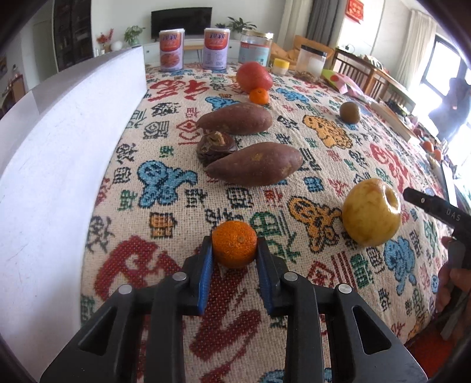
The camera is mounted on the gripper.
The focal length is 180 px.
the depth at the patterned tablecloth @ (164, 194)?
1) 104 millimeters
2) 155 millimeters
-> 2
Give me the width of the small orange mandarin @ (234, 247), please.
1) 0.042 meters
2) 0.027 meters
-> 2
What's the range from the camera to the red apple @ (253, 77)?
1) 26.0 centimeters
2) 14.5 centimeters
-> 1
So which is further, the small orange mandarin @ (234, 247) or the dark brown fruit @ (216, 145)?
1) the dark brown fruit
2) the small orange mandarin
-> 1
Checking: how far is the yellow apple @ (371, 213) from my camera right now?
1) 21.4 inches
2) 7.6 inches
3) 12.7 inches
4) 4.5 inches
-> 4
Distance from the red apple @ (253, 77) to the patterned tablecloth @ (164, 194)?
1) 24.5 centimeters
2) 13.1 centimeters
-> 1
